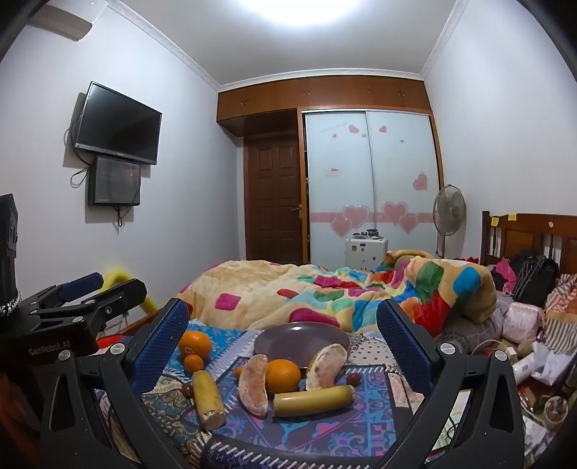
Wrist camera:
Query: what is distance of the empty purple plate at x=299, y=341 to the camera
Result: About 0.441 m.
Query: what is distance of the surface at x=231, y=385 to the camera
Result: About 0.299 m.
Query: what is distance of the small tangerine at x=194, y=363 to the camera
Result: About 0.326 m.
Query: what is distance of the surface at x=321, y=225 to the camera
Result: About 2.257 m.
